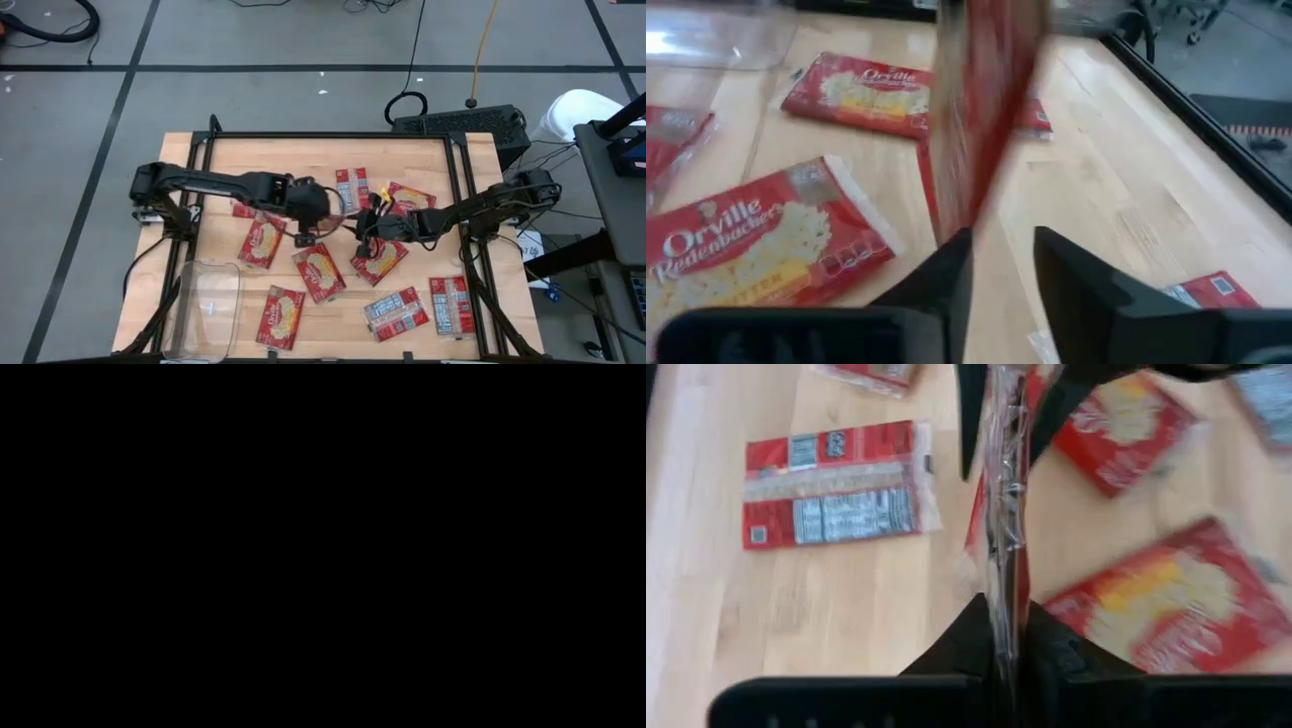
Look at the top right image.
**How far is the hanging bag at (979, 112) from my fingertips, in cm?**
4.8 centimeters, roughly.

